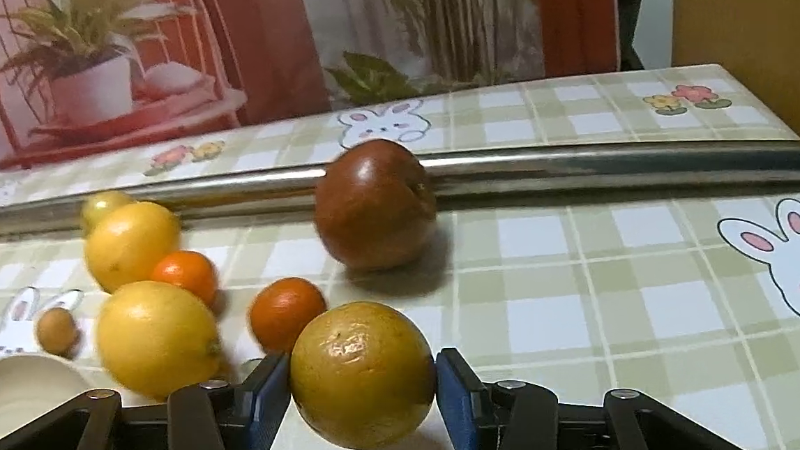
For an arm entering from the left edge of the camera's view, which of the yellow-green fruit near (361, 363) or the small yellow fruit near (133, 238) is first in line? the small yellow fruit
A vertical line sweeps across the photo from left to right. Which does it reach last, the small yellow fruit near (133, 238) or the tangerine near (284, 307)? the tangerine
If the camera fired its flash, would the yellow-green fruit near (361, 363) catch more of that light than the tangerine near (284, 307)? yes
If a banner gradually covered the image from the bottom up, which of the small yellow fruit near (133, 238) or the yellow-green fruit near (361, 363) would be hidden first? the yellow-green fruit
